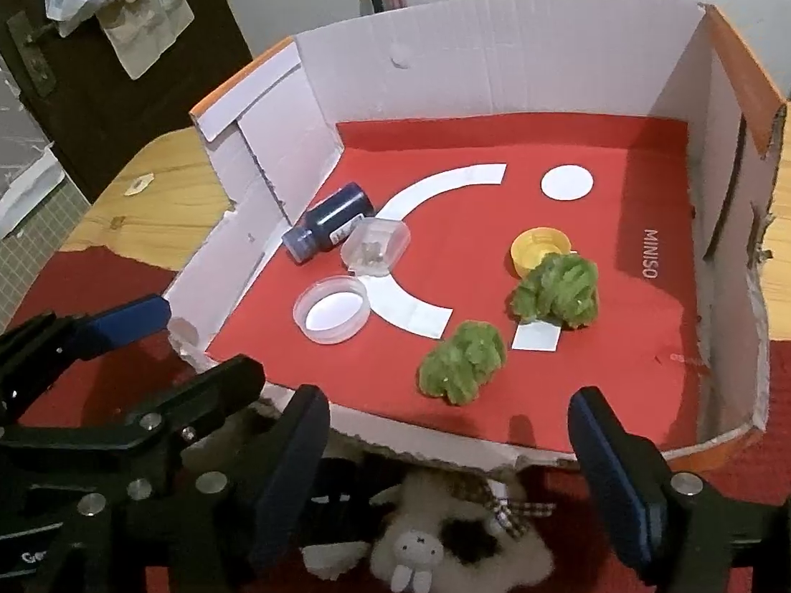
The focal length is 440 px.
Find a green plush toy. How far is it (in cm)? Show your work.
Position in the image: (455, 371)
Edges: (433, 396), (493, 326)
Size in the image = √((493 − 433)² + (396 − 326)²) = 92 px
Physical size ≈ 3.8 cm
Distance = focal length × physical size ÷ size in the image = 440 × 3.8 ÷ 92 = 18.2 cm
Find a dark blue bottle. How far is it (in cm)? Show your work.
Position in the image: (327, 221)
Edges: (287, 251), (367, 197)
Size in the image = √((367 − 287)² + (251 − 197)²) = 97 px
Physical size ≈ 5.9 cm
Distance = focal length × physical size ÷ size in the image = 440 × 5.9 ÷ 97 = 26.8 cm
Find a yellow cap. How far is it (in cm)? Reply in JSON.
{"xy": [534, 238], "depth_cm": 22.7}
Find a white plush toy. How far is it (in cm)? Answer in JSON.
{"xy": [442, 545], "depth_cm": 12.9}
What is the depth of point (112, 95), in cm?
89.7
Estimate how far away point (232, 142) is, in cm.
24.2
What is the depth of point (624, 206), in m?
0.237
